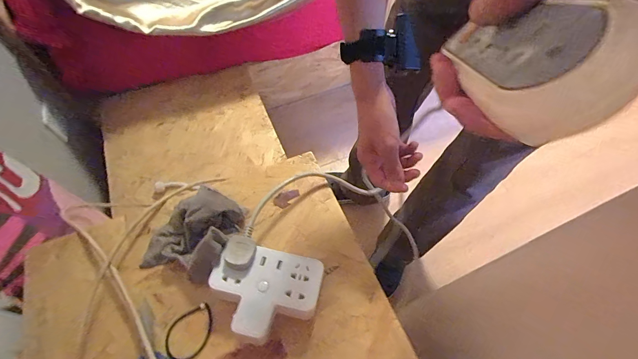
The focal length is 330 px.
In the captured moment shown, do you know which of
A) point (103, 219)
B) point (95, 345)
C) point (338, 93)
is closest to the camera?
point (95, 345)

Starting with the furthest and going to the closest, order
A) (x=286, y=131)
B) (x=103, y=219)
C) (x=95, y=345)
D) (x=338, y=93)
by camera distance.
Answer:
(x=338, y=93) > (x=286, y=131) > (x=103, y=219) > (x=95, y=345)

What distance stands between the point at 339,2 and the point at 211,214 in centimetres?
31.7

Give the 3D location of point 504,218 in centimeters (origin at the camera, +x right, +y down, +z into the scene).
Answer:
(59.6, 12.7, 104.5)

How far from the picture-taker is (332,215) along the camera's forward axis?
506mm

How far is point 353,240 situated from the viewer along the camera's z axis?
1.594ft

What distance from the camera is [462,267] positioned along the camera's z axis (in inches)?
38.72

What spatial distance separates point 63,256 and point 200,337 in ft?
0.781

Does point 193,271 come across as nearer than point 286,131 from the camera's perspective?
Yes

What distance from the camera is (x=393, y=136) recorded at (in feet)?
1.304

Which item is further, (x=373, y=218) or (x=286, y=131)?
(x=286, y=131)

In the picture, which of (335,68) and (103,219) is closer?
(103,219)

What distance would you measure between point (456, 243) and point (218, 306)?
0.808 m

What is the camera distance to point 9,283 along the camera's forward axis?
434 millimetres

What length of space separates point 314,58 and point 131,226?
922 millimetres

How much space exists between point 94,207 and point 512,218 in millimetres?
1153

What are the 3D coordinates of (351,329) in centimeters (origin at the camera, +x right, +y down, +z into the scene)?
(4.3, 19.5, 42.2)

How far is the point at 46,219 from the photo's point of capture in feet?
1.821

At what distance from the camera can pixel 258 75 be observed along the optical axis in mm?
1090

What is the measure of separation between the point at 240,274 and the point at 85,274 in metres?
0.240

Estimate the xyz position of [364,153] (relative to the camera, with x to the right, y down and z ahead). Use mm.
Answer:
(58, -33, 416)

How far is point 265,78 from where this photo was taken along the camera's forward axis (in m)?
1.134

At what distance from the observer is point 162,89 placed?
0.956m
